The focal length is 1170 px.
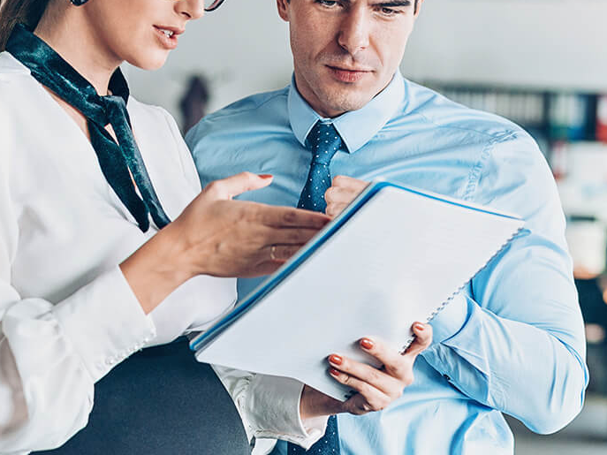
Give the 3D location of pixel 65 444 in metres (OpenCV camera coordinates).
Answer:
(-0.25, 0.23, 1.19)

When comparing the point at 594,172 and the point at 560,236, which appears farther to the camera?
the point at 594,172

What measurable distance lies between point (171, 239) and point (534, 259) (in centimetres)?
71

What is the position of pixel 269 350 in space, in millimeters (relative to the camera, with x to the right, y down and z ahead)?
(-39, 137, 1305)

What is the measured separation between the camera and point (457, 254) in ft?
4.27

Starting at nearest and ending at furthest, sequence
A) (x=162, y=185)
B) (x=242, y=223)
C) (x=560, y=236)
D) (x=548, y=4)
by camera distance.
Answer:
(x=242, y=223)
(x=162, y=185)
(x=560, y=236)
(x=548, y=4)

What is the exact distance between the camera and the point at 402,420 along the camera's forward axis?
1.67m

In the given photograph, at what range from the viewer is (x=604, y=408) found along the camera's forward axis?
28.6 ft

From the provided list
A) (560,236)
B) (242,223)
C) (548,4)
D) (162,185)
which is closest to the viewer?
(242,223)

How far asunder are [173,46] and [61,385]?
42cm

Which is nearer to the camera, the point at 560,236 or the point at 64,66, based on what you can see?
the point at 64,66

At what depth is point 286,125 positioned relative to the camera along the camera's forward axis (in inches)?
72.6

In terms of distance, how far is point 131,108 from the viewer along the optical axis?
1.47 m

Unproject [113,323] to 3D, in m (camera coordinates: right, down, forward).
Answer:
(-0.19, 0.10, 1.14)

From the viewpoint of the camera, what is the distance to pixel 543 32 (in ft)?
28.9

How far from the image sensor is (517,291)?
1.70m

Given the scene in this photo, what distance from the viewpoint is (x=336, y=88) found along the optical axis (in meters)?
1.72

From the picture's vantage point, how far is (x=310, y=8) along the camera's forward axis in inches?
67.8

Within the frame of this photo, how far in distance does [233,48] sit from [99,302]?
25.9ft

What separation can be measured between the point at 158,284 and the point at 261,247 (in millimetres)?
109

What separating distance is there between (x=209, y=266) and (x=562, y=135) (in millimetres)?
8191

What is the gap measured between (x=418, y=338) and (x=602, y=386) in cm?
799
